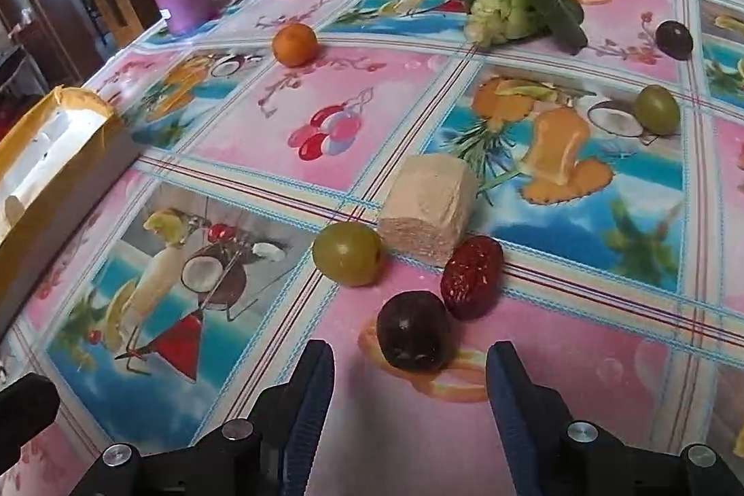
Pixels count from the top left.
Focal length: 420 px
Operator: If the gripper fingers can only open to 4cm, is the dark round fruit at (417, 340) narrow enough to fit between them? Reply YES or NO.
Robot: YES
Operator: With respect to the green fruit at (346, 251), what is the relative position of the dark round fruit at (417, 340) along the camera's left/right, up/down and forward/back axes?
Robot: right by 2.4cm, down by 2.5cm, back by 2.3cm
